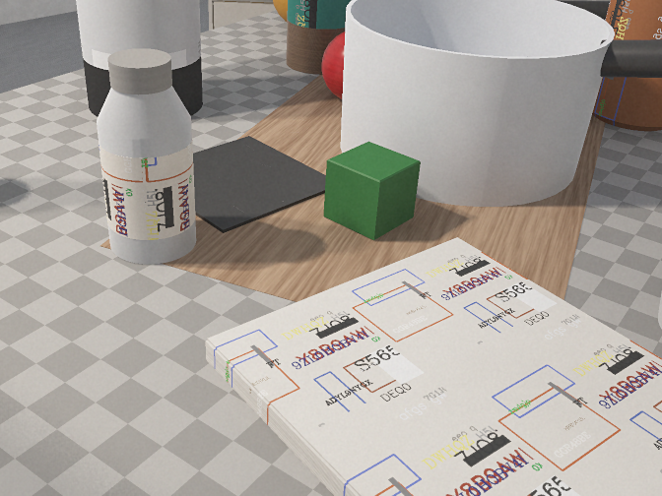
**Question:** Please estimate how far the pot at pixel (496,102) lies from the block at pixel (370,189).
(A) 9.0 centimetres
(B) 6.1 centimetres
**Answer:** A

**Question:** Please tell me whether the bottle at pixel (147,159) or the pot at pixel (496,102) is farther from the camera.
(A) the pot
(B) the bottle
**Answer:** A

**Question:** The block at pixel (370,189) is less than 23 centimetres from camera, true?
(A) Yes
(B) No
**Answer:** B

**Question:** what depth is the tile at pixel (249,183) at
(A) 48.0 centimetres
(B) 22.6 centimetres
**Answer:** A

